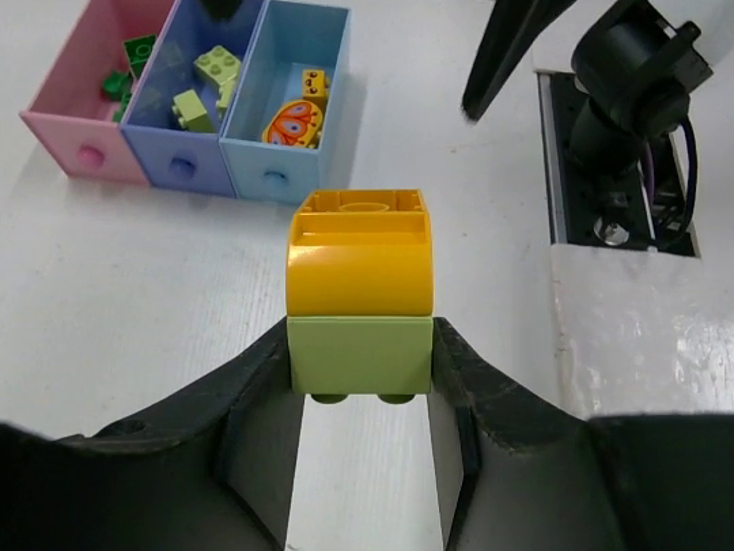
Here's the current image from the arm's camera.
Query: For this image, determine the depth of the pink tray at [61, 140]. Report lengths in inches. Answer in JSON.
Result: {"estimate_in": 16.4}
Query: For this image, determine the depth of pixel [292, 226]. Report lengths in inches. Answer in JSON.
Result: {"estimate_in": 4.8}
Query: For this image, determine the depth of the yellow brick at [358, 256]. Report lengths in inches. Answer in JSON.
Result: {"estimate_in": 4.6}
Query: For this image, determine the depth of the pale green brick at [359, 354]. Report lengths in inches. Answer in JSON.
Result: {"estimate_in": 4.7}
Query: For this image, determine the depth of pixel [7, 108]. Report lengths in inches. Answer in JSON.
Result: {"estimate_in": 19.4}
